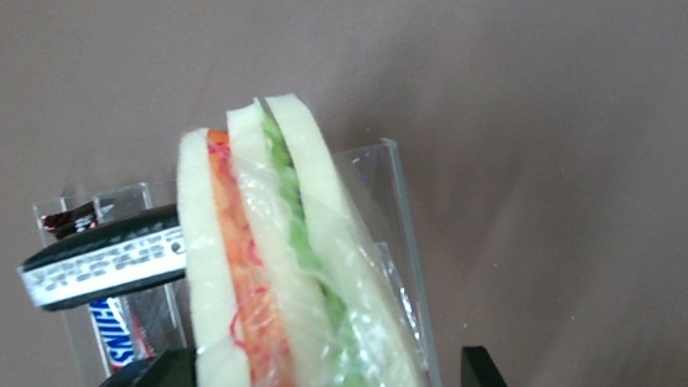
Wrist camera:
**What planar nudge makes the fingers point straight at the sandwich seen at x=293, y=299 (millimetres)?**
Shift it 7 mm to the left and 29 mm up.

